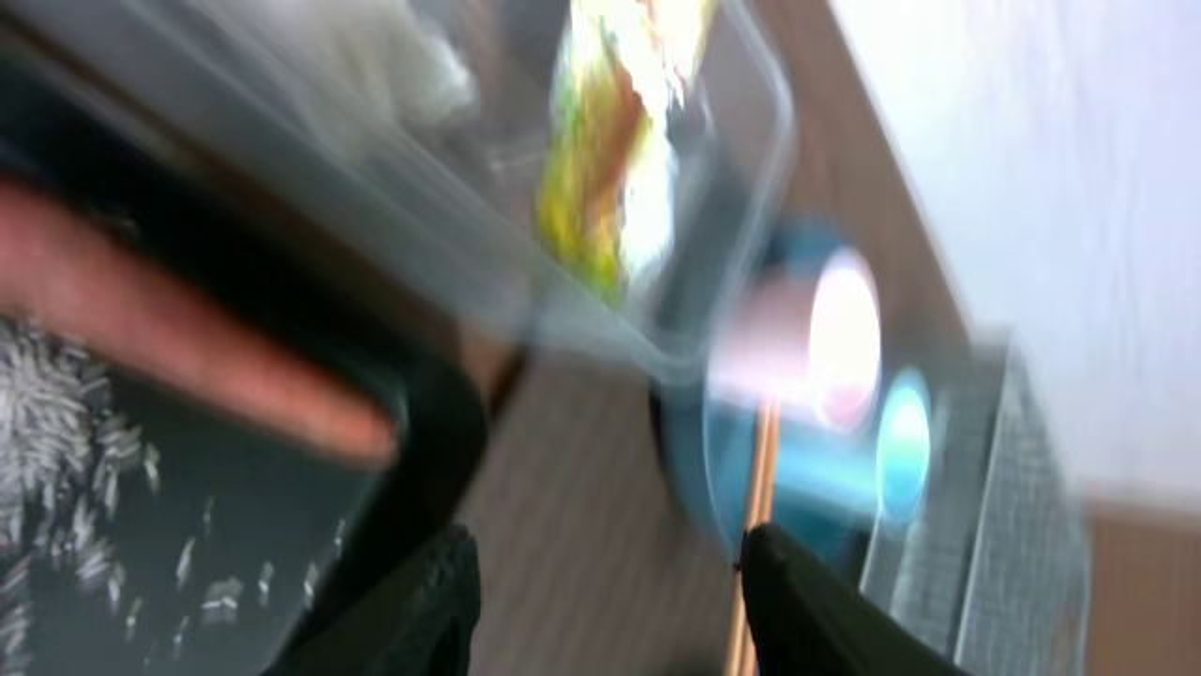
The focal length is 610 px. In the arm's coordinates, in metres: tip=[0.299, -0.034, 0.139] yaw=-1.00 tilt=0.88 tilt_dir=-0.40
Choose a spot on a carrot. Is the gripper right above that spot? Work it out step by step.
Carrot: pixel (98, 293)
Spot straight below the gripper: (298, 443)
Error right in the image ~ -0.050 m
Error up in the image ~ 0.044 m
Image right, in the arm's axes = (cos(yaw), sin(yaw)) = (cos(-1.00), sin(-1.00)) = (0.540, -0.841)
Image up, in the arm's axes = (-sin(yaw), cos(yaw)) = (0.841, 0.540)
Move = error right * image right + error up * image up = -0.050 * (0.540, -0.841) + 0.044 * (0.841, 0.540) = (0.010, 0.066) m
New position = tip + move = (0.299, -0.034) + (0.010, 0.066) = (0.309, 0.032) m
Distance to move = sqrt(0.010**2 + 0.066**2) = 0.067 m
Lined up (within 0.02 m)? 0.067 >= 0.02, so no
